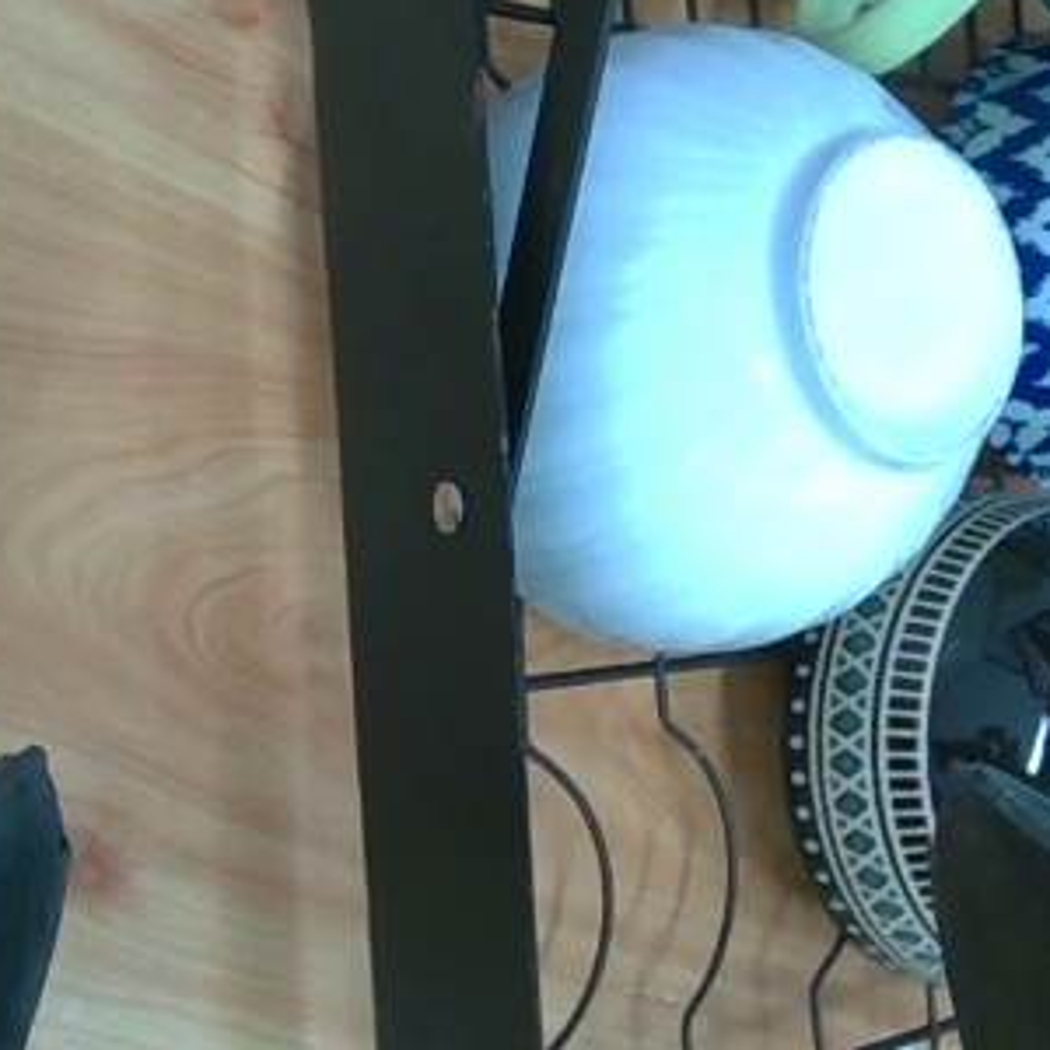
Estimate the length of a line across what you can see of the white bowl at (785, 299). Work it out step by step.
Physical size ≈ 10.2 cm
Opposite edges: (718, 649), (843, 68)
Size in pixels = √((843 - 718)² + (649 - 68)²) = 594 px
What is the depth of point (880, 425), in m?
0.240
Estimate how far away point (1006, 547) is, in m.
0.305
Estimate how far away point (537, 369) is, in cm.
22.4
